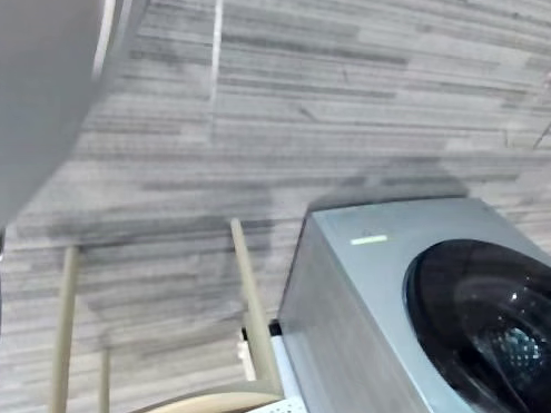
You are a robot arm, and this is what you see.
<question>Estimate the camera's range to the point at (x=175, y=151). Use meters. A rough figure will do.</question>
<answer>Its depth is about 0.74 meters.</answer>
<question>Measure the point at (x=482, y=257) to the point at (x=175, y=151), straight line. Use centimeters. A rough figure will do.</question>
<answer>approx 81 centimeters</answer>
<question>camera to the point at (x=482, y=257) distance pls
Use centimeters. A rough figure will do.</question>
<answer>88 centimeters, roughly.</answer>
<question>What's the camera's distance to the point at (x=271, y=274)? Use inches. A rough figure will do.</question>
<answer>The point at (x=271, y=274) sits about 42 inches away.</answer>
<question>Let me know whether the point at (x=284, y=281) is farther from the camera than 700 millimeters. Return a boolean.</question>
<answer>True</answer>
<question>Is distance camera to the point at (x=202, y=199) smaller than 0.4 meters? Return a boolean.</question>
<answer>False</answer>
